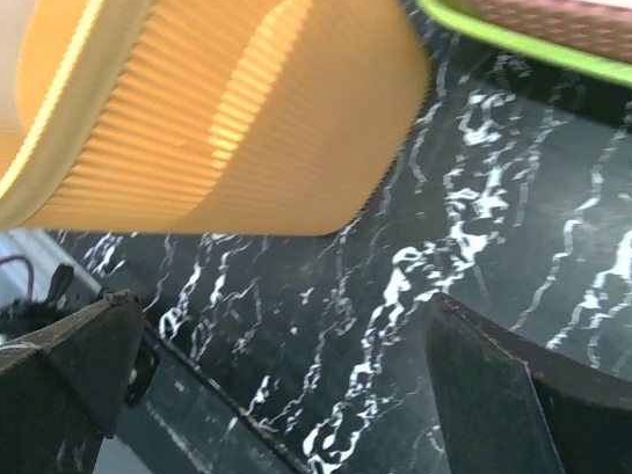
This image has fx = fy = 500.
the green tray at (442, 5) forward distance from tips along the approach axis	0.241 m
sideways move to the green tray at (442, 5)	Right 0.100 m
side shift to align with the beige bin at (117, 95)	Left 0.059 m
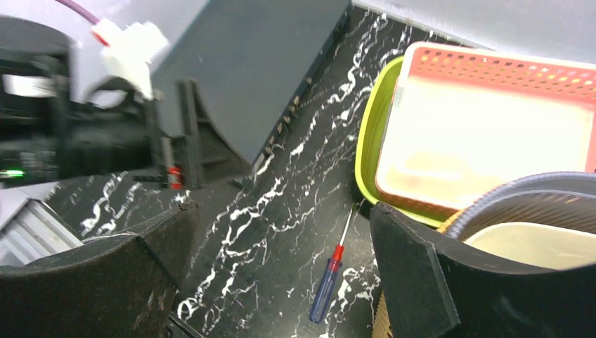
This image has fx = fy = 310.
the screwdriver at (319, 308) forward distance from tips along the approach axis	0.053 m
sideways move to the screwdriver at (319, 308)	Right 0.040 m
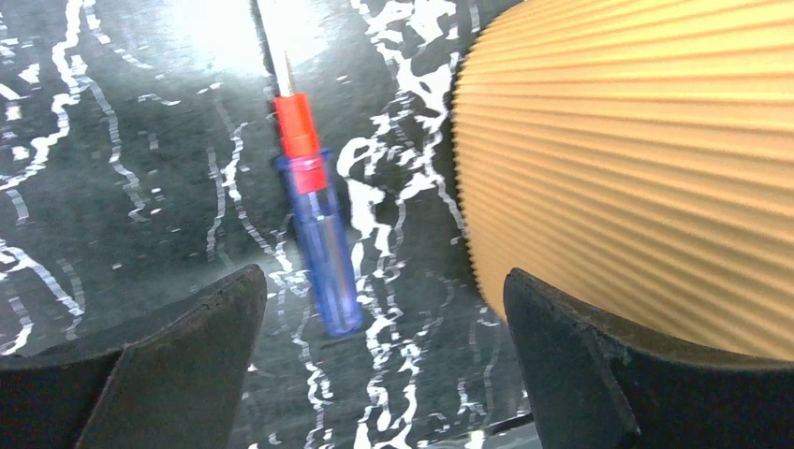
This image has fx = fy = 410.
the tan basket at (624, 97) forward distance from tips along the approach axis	0.031 m
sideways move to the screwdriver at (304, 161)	Left 0.034 m
